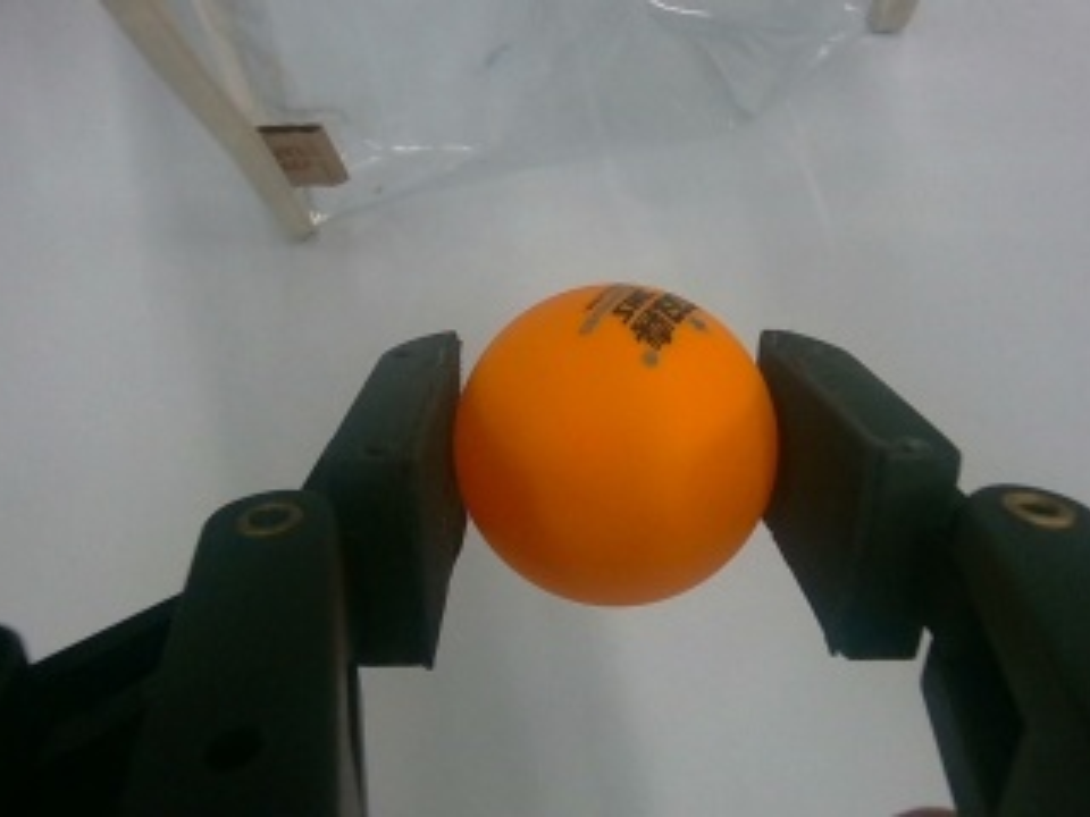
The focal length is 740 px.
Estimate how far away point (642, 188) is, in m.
0.26
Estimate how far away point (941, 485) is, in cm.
7.4
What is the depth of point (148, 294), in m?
0.26
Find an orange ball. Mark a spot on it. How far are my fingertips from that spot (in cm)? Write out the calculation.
Where the fingertips would meet: pixel (616, 451), depth ≈ 11.2 cm
Orange ball: pixel (618, 444), depth ≈ 8.3 cm
Forward = object depth - fingertip depth = 8.3 - 11.2 = -2.9 cm
Right of the fingertips ≈ -0.2 cm
Down from the fingertips ≈ -0.2 cm
Distance = sqrt(forward^2 + right^2 + down^2) = sqrt((-2.9)^2 + (-0.2)^2 + (-0.2)^2) = 2.9 cm
